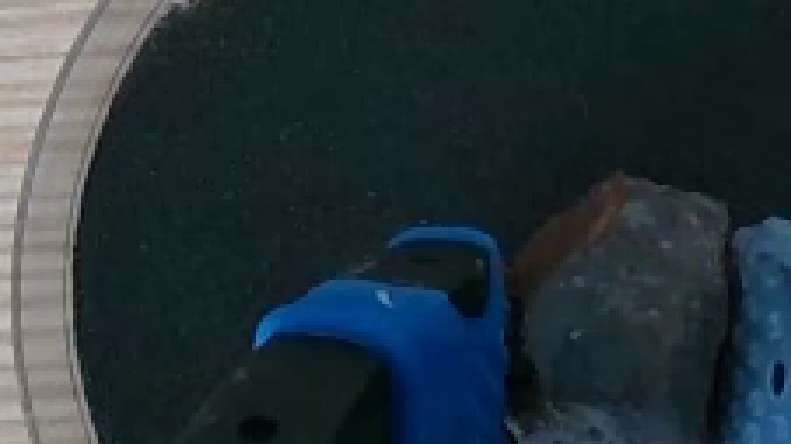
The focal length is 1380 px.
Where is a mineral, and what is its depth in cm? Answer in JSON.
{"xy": [624, 333], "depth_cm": 13.7}
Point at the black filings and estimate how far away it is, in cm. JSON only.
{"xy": [407, 89], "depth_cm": 12.7}
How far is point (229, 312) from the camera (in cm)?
12.8
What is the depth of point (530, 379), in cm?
14.2
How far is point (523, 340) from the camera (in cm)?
14.1
